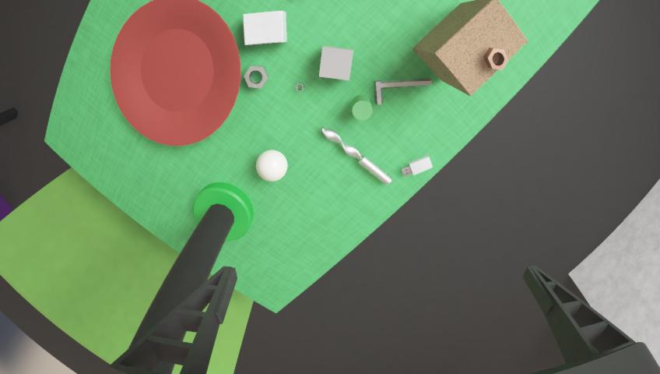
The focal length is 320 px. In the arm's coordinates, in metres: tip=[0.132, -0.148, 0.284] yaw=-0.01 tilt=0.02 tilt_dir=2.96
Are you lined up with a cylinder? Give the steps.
Cylinder: pixel (361, 107)
Spot straight below the gripper: (355, 93)
Error right in the picture ≈ 0.006 m
Error up in the picture ≈ -0.010 m
Picture right, in the arm's axes = (cos(yaw), sin(yaw)) = (cos(-0.01), sin(-0.01)) = (1.000, -0.010)
Picture up, in the arm's axes = (-sin(yaw), cos(yaw)) = (0.010, 1.000)
Move = error right × picture right + error up × picture up = 0.006 × (1.000, -0.010) + (-0.010) × (0.010, 1.000) = (0.006, -0.010) m
Target = tip + move = (0.132, -0.148) + (0.006, -0.010) = (0.138, -0.158) m
Distance to move = √(0.006² + (-0.010)²) = 0.012 m
Lined up (within 0.02 m)? 0.012 < 0.02, so yes
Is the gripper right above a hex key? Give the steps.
Hex key: pixel (397, 84)
Spot straight below the gripper: (355, 93)
Error right in the picture ≈ 0.049 m
Error up in the picture ≈ 0.015 m
Picture right, in the arm's axes = (cos(yaw), sin(yaw)) = (cos(-0.01), sin(-0.01)) = (1.000, -0.010)
Picture up, in the arm's axes = (-sin(yaw), cos(yaw)) = (0.010, 1.000)
Move = error right × picture right + error up × picture up = 0.049 × (1.000, -0.010) + 0.015 × (0.010, 1.000) = (0.049, 0.015) m
Target = tip + move = (0.132, -0.148) + (0.049, 0.015) = (0.181, -0.133) m
Distance to move = √(0.049² + 0.015²) = 0.051 m
Lined up (within 0.02 m)? 0.051 ≥ 0.02, so no
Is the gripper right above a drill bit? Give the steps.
Drill bit: pixel (356, 155)
Spot straight below the gripper: (355, 93)
Error right in the picture ≈ 0.006 m
Error up in the picture ≈ -0.077 m
Picture right, in the arm's axes = (cos(yaw), sin(yaw)) = (cos(-0.01), sin(-0.01)) = (1.000, -0.010)
Picture up, in the arm's axes = (-sin(yaw), cos(yaw)) = (0.010, 1.000)
Move = error right × picture right + error up × picture up = 0.006 × (1.000, -0.010) + (-0.077) × (0.010, 1.000) = (0.005, -0.077) m
Target = tip + move = (0.132, -0.148) + (0.005, -0.077) = (0.137, -0.225) m
Distance to move = √(0.005² + (-0.077)²) = 0.077 m
Lined up (within 0.02 m)? 0.077 ≥ 0.02, so no
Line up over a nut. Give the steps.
Nut: pixel (300, 89)
Spot straight below the gripper: (355, 93)
Error right in the picture ≈ -0.066 m
Error up in the picture ≈ 0.002 m
Picture right, in the arm's axes = (cos(yaw), sin(yaw)) = (cos(-0.01), sin(-0.01)) = (1.000, -0.010)
Picture up, in the arm's axes = (-sin(yaw), cos(yaw)) = (0.010, 1.000)
Move = error right × picture right + error up × picture up = -0.066 × (1.000, -0.010) + 0.002 × (0.010, 1.000) = (-0.066, 0.003) m
Target = tip + move = (0.132, -0.148) + (-0.066, 0.003) = (0.066, -0.145) m
Distance to move = √((-0.066)² + 0.003²) = 0.066 m
Lined up before the move (within 0.02 m)? 0.066 ≥ 0.02, so no
